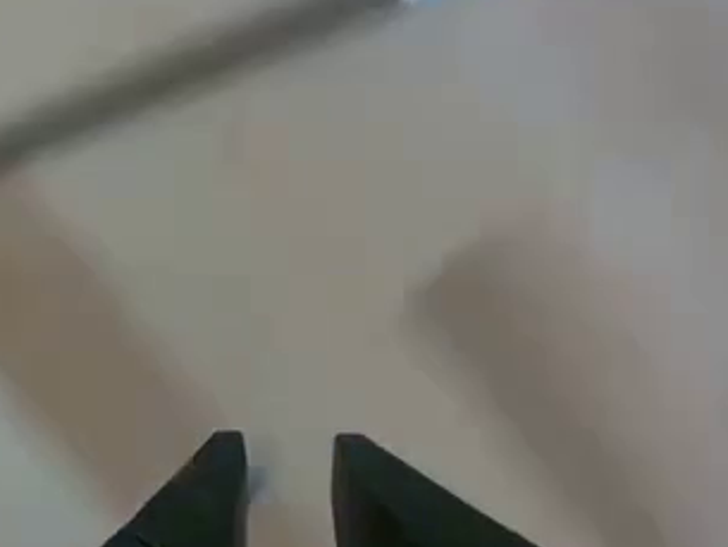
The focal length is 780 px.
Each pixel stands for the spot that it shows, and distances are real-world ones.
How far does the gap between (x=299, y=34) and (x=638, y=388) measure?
11.0 cm

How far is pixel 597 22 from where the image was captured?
17.3 centimetres

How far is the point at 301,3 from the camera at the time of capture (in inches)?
6.53

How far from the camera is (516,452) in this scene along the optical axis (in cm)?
19.1

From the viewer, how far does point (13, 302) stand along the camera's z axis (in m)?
0.172

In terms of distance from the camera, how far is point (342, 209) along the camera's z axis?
0.176m

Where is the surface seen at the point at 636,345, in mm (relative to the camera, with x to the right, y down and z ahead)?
(60, 17, 188)

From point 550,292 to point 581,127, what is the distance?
3.6 centimetres

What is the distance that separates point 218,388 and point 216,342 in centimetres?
1.1

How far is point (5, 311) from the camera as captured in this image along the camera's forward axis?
0.566ft

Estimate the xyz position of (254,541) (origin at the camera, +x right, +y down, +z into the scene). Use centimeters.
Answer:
(-2.8, 6.8, 19.0)

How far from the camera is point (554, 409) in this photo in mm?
190

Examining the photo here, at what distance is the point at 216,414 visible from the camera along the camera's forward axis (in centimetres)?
18.3

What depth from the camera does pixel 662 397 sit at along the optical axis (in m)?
0.192

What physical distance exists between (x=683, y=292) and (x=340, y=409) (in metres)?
0.080

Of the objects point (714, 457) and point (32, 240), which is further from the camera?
point (714, 457)

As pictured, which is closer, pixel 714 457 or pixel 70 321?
pixel 70 321

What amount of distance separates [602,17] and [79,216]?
4.65 inches

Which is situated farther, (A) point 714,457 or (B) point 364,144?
(A) point 714,457

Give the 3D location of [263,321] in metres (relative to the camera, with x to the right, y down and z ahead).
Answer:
(-0.024, 0.011, 0.179)

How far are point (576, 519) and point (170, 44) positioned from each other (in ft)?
0.479
